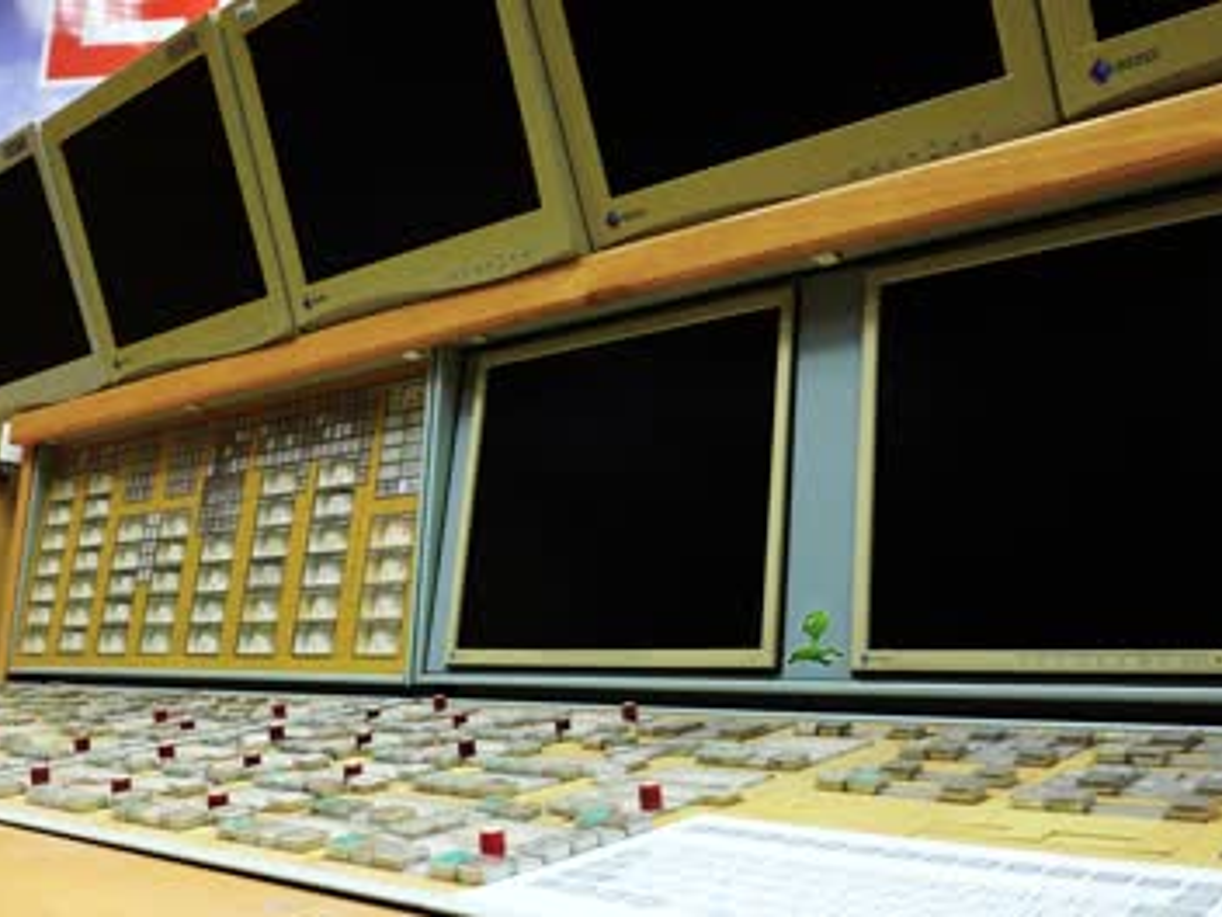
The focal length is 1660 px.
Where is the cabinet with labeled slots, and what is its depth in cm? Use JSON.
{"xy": [234, 543], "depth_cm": 188.9}
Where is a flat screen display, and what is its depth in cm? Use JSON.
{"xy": [1161, 442], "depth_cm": 125.5}
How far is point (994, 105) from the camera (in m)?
1.340
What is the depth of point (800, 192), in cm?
144.6
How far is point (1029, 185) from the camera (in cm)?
131.0
